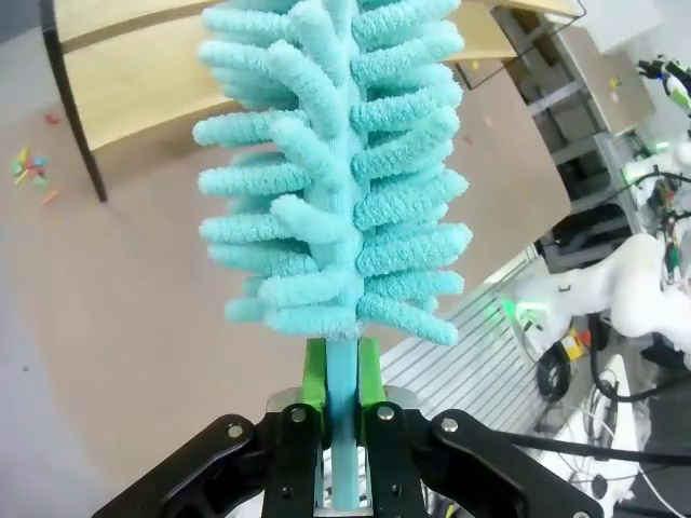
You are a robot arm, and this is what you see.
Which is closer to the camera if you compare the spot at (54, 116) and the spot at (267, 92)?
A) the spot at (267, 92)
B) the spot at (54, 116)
A) the spot at (267, 92)

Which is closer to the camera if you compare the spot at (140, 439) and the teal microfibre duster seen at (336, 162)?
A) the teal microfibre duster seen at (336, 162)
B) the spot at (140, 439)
A) the teal microfibre duster seen at (336, 162)

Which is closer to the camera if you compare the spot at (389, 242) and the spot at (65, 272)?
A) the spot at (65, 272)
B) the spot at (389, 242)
B) the spot at (389, 242)

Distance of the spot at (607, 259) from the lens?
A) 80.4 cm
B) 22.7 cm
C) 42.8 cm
A) 80.4 cm

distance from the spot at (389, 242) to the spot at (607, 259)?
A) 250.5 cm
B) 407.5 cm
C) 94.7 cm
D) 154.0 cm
C) 94.7 cm

